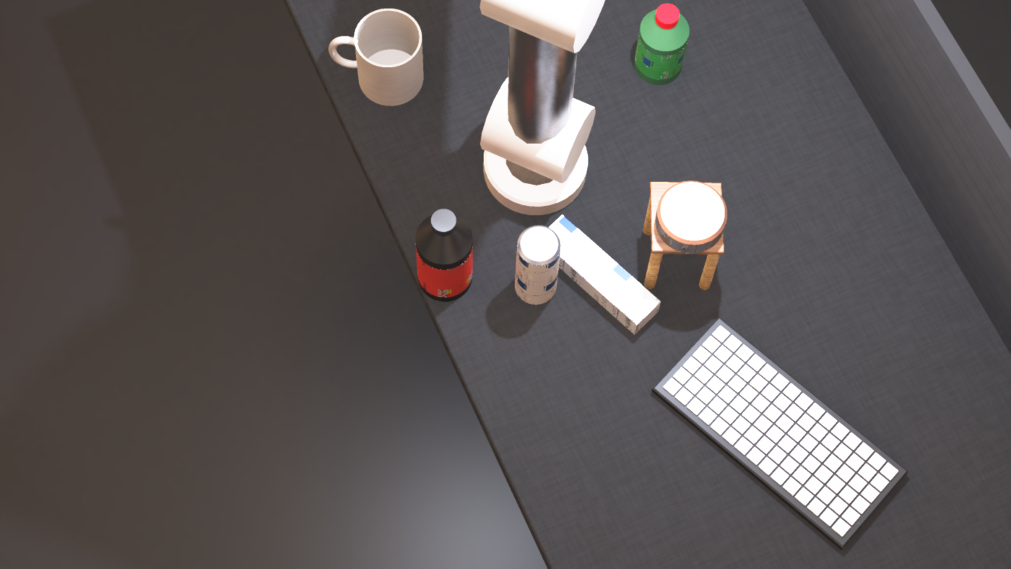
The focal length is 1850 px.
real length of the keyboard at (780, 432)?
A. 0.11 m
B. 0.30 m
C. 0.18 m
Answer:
B.
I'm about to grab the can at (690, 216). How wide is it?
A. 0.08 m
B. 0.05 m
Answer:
A.
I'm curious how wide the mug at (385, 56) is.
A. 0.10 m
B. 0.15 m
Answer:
A.
